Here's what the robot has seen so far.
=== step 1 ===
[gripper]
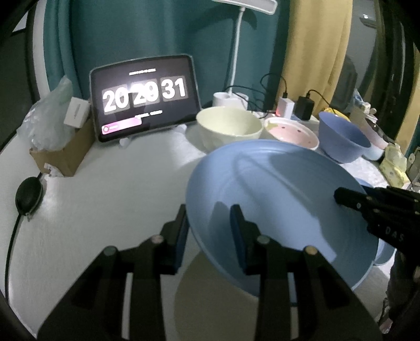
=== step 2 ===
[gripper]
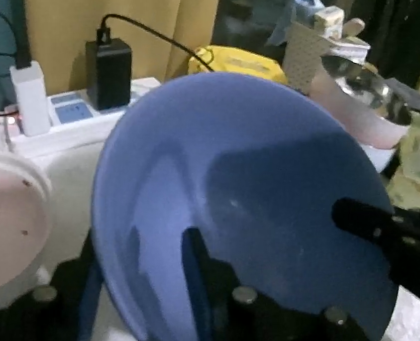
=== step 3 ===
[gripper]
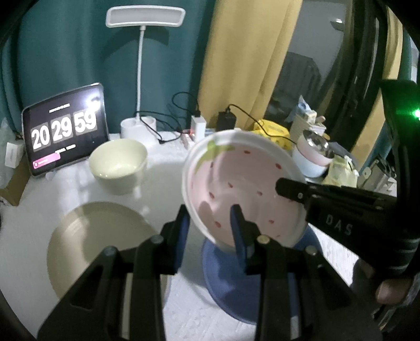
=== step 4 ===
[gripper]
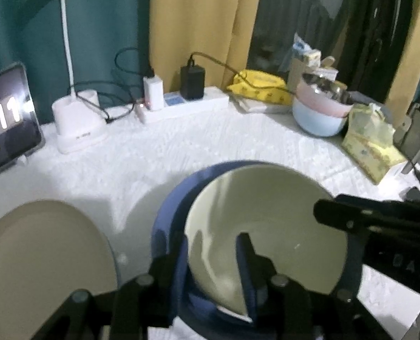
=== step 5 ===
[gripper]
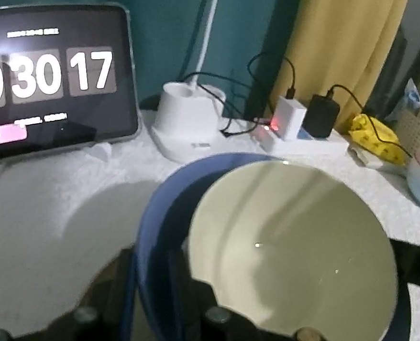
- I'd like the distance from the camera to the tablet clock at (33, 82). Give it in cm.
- 26.9 centimeters
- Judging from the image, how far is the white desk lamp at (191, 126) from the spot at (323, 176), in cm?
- 24.4 centimeters
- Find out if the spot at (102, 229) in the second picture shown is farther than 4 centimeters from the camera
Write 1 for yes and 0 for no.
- 1
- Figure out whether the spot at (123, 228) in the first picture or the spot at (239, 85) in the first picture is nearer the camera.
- the spot at (123, 228) in the first picture
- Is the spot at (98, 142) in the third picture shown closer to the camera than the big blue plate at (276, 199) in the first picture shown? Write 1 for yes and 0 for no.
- 0
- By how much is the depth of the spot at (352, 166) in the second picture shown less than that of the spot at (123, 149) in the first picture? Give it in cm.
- 11.6 centimeters
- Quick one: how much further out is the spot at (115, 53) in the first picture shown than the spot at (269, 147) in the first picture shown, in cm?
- 7.5 centimeters
